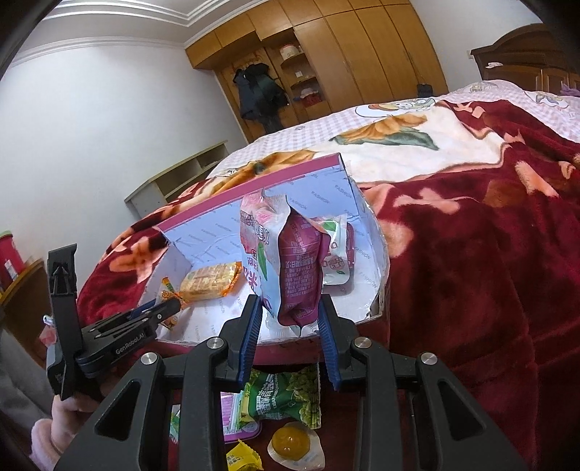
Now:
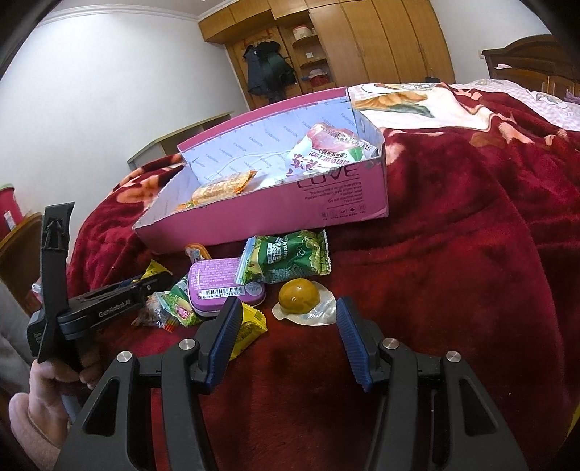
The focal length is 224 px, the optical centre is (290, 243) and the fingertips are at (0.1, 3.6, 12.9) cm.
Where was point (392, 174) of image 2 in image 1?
[398, 277]
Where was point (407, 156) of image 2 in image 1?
[416, 249]
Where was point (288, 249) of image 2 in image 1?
[277, 404]
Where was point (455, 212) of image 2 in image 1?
[467, 350]
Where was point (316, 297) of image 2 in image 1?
[306, 447]
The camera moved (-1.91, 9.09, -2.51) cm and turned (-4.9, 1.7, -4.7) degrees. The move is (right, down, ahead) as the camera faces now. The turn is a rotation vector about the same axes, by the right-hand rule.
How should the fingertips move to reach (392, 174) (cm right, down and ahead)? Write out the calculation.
In image 1: (398, 277)
Lens distortion: too large to triangulate
Depth by eye ≈ 20.0 cm
Right of the camera ≈ 10.2 cm
Down from the camera ≈ -7.0 cm
From the fingertips = (right, down, depth) - fingertips = (10.2, -7.0, 20.0) - (0.1, 3.6, 12.9) = (10.1, -10.6, 7.1) cm
Would the fingertips close on that exact spot? no
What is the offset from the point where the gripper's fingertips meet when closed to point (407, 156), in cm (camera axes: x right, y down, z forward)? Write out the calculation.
In image 1: (416, 249)
Lens distortion: too large to triangulate
Depth by eye ≈ 19.9 cm
Right of the camera ≈ 12.2 cm
Down from the camera ≈ -9.2 cm
From the fingertips = (right, down, depth) - fingertips = (12.2, -9.2, 19.9) - (0.1, 3.6, 12.9) = (12.1, -12.8, 7.0) cm
Would the fingertips close on that exact spot? no
